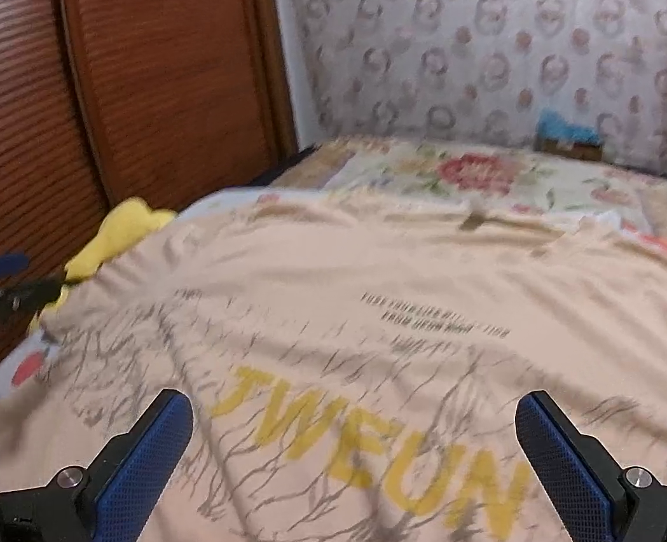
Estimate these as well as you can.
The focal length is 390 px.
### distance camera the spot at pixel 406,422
About 213 millimeters from the camera.

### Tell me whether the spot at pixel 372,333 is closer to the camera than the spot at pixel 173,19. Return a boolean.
True

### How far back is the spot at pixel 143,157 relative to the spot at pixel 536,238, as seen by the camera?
By about 592 millimeters.

